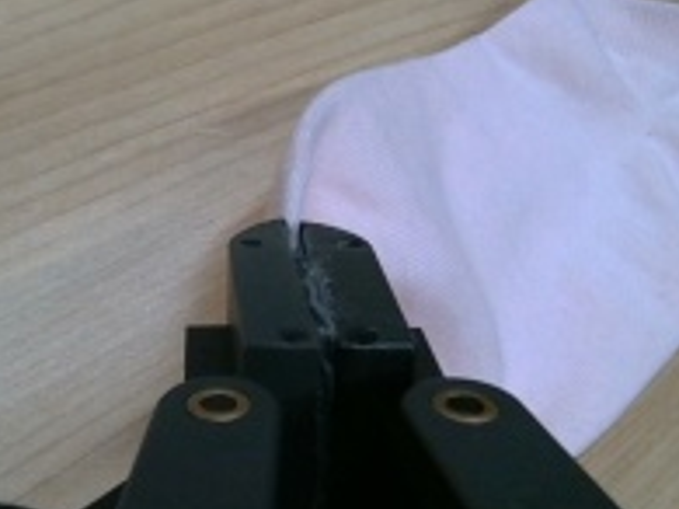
I want to know how far the spot at pixel (426, 402) is from the spot at pixel (510, 102). In centimetres, please. Reply in plain English. -> The straight-line distance between the spot at pixel (426, 402) and the spot at pixel (510, 102) is 12.0 centimeters.
Which has the larger distance to the camera, the spot at pixel (631, 74) or the spot at pixel (193, 106)? Reply in plain English. -> Between the spot at pixel (631, 74) and the spot at pixel (193, 106), the greater distance from the camera belongs to the spot at pixel (631, 74).
Is the spot at pixel (426, 402) less than 14 centimeters away from where the picture was taken? Return a boolean. -> True
Compare the spot at pixel (499, 123) with the spot at pixel (203, 207): which one is closer to the camera? Reply in plain English. -> Between the spot at pixel (499, 123) and the spot at pixel (203, 207), the one closer to the camera is the spot at pixel (203, 207).
